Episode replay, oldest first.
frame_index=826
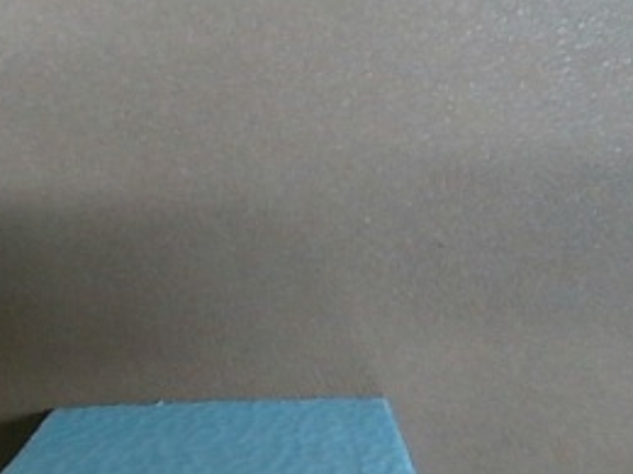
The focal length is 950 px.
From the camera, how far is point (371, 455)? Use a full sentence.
From the look of it, point (371, 455) is 0.131 meters from the camera.
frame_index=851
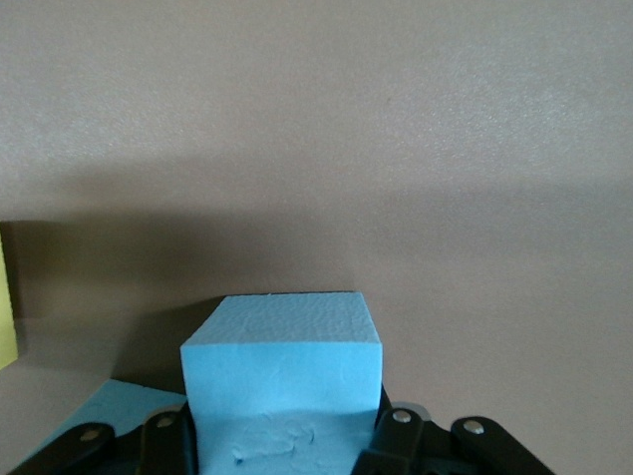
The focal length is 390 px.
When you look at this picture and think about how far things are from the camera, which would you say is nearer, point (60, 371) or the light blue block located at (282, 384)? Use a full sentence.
Out of point (60, 371) and the light blue block located at (282, 384), closest to the camera is the light blue block located at (282, 384).
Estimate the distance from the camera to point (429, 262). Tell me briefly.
The depth at point (429, 262) is 0.170 meters.
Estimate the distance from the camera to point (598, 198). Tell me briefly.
The depth at point (598, 198) is 0.166 meters.
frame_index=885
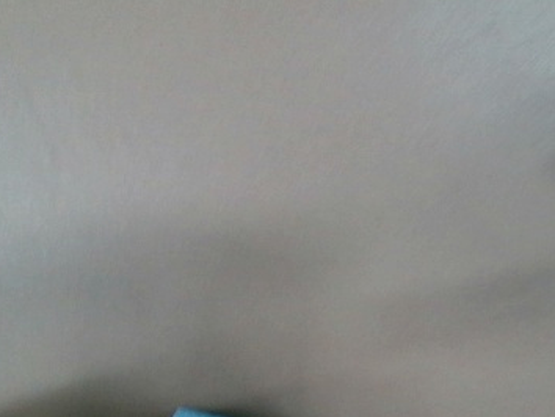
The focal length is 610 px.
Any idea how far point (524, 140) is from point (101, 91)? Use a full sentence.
The actual distance between point (524, 140) and point (101, 91) is close to 0.181 meters.
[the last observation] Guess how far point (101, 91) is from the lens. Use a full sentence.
Seen from the camera, point (101, 91) lies at a depth of 0.270 meters.
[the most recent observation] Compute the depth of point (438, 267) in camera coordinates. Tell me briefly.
From the lens, point (438, 267) is about 0.260 meters away.
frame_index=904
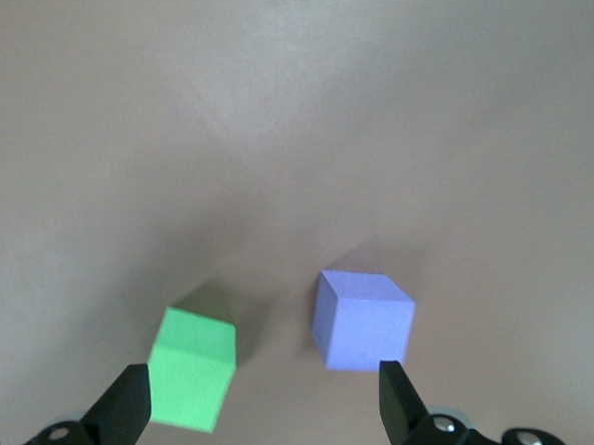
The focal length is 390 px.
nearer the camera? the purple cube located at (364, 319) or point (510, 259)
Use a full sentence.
Between the purple cube located at (364, 319) and point (510, 259), the one that comes first in depth is the purple cube located at (364, 319).
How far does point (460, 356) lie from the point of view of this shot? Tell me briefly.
Looking through the camera, point (460, 356) is about 0.381 meters away.
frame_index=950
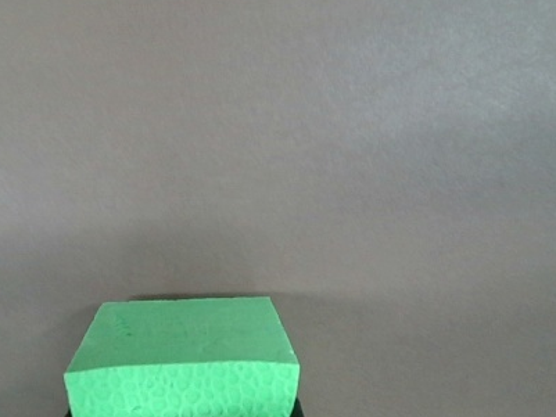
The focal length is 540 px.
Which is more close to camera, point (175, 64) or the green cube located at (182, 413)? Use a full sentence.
Of point (175, 64) and the green cube located at (182, 413), the lower depth value goes to the green cube located at (182, 413).
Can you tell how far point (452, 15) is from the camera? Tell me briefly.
Point (452, 15) appears at a camera distance of 0.202 meters.
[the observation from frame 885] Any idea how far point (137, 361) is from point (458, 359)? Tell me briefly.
Going straight from point (137, 361) to point (458, 359) covers 0.147 meters.
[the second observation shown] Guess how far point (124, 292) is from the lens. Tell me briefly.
Measured from the camera, point (124, 292) is 0.172 meters away.
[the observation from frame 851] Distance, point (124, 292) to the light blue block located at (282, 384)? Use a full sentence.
The actual distance between point (124, 292) and the light blue block located at (282, 384) is close to 0.100 meters.
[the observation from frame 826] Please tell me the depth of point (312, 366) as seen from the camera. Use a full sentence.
From where the picture was taken, point (312, 366) is about 0.165 meters away.
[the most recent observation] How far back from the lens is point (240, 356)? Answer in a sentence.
The distance from the camera to point (240, 356) comes out to 0.135 meters.
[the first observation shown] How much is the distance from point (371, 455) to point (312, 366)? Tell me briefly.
Between point (371, 455) and point (312, 366), the distance is 0.036 meters.
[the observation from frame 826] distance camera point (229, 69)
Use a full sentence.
From the look of it, point (229, 69) is 0.160 meters from the camera.
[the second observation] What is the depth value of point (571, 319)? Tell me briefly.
The z-distance from the camera to point (571, 319) is 0.175 meters.
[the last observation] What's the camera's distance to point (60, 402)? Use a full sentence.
Relative to the camera, point (60, 402) sits at a depth of 0.197 meters.
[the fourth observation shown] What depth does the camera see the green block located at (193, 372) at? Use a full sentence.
The distance between the lens and the green block located at (193, 372) is 0.275 meters.
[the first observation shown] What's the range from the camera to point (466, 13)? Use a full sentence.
From where the picture was taken, point (466, 13) is about 0.162 meters away.
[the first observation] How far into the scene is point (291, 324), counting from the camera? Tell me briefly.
Point (291, 324) lies at roughly 0.164 meters from the camera.
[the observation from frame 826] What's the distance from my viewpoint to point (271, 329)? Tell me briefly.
The distance from the camera to point (271, 329) is 0.164 meters.
